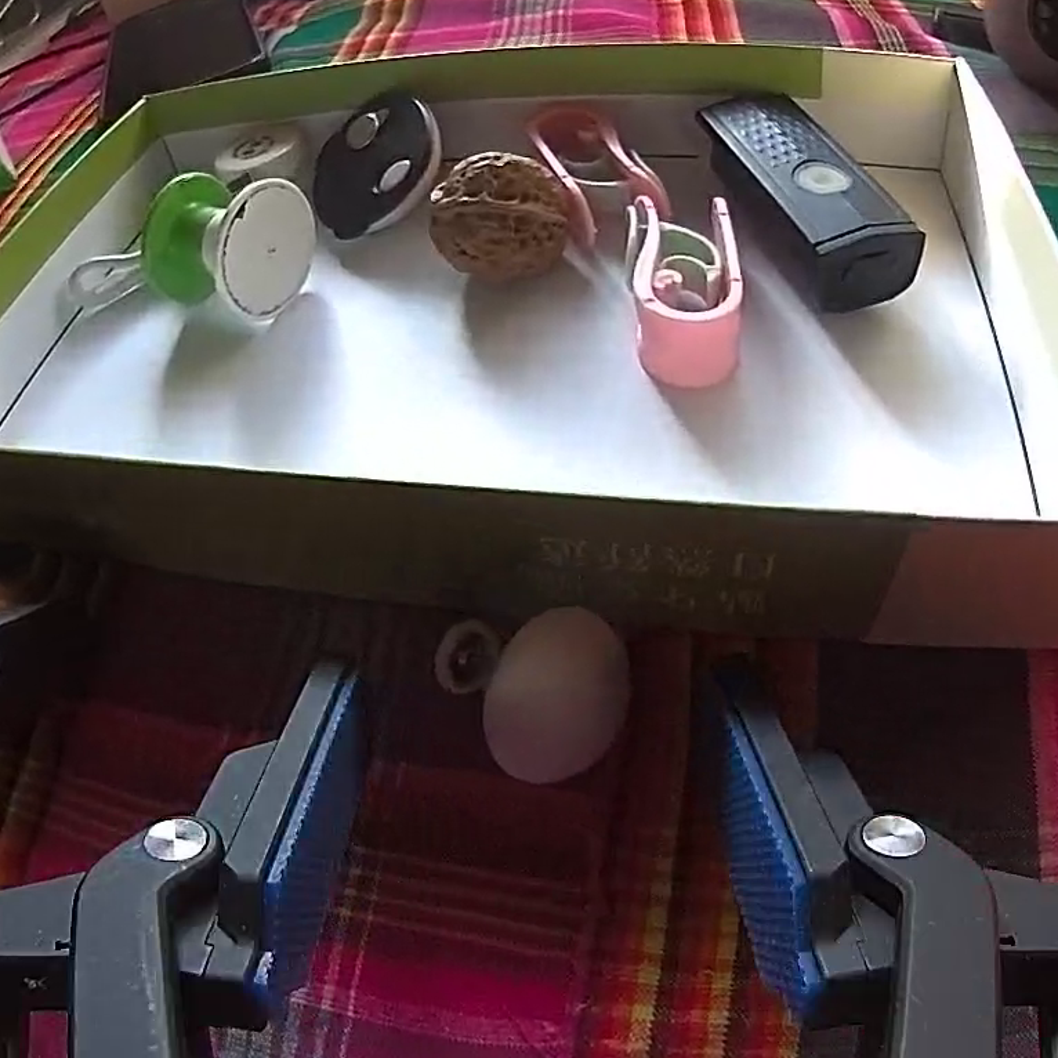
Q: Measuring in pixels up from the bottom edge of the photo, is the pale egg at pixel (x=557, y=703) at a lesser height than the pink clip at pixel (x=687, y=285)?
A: Yes
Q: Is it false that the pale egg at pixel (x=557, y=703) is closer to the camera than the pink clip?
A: No
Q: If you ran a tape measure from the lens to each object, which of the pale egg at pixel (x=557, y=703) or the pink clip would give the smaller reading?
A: The pale egg
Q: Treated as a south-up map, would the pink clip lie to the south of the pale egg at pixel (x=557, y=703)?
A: Yes
